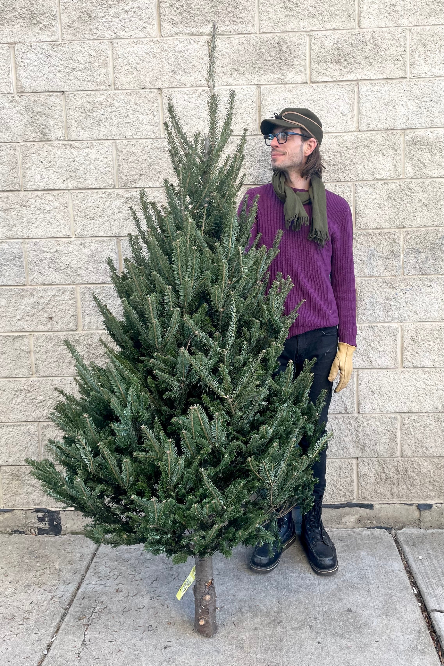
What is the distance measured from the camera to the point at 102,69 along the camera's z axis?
3229mm

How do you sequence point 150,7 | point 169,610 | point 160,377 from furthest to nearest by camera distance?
point 150,7
point 169,610
point 160,377

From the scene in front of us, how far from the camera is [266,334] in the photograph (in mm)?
2234

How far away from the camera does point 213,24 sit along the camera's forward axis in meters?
2.71

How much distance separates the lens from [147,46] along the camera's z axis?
10.5ft

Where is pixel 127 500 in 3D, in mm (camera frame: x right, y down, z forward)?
(-353, 625, 2012)

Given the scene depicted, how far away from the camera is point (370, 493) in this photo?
347 centimetres

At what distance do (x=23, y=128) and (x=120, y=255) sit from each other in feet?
3.16

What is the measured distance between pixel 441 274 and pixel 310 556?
185 cm

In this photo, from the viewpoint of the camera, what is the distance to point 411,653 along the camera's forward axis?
7.72 feet

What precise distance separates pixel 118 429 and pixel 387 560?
197 centimetres

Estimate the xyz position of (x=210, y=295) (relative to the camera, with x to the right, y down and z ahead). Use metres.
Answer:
(-0.04, -0.14, 2.07)

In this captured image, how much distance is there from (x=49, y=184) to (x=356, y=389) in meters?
2.30

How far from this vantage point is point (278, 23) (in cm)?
316

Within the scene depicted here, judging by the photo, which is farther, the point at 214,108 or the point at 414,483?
the point at 414,483

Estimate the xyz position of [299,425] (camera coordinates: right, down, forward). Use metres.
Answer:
(0.31, 0.37, 2.18)

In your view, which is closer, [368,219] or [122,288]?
[122,288]

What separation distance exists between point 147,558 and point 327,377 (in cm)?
149

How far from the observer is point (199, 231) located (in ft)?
7.11

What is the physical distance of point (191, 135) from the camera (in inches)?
127

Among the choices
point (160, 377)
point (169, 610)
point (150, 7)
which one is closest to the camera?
point (160, 377)

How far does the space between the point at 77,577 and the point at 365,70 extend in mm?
3366

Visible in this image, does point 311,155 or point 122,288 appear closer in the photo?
point 122,288
